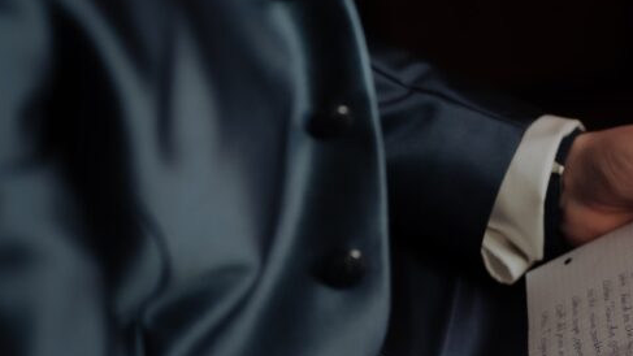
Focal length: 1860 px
Does the suit jacket sleeve @ 442,150 stretch wider than 200 millimetres? No
Estimate how far from the lens the wristwatch @ 555,200 is. No need to be exact. 1098 millimetres
How far from the camera would you say the suit jacket sleeve @ 442,150 is? No need to be exact. 1091 millimetres
